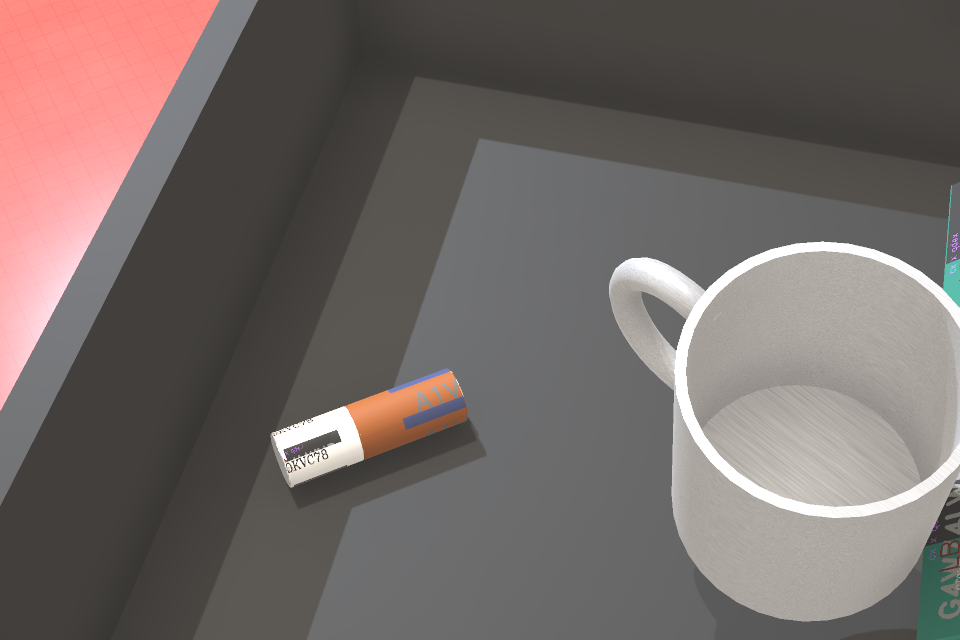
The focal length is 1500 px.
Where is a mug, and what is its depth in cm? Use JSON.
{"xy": [804, 420], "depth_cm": 48.6}
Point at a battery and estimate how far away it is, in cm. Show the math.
Pixel: (369, 427)
Endpoints: (278, 461), (461, 392)
Size in the image = sqrt((461 - 278)^2 + (461 - 392)^2) = 196 px
Actual size ≈ 7.1 cm
Depth = focal length * actual size / size in the image = 1500 * 7.1 / 196 = 54.3 cm
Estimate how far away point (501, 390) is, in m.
0.575
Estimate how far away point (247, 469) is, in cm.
55.4
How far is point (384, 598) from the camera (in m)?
0.522
